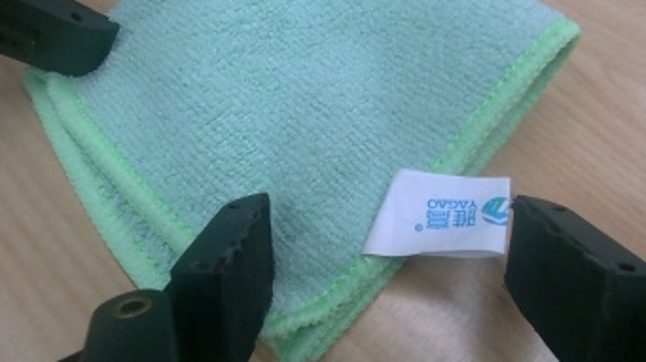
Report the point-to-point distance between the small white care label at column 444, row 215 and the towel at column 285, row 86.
6.2 cm.
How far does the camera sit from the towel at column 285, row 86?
12.1 cm.
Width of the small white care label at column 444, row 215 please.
1.8 cm.
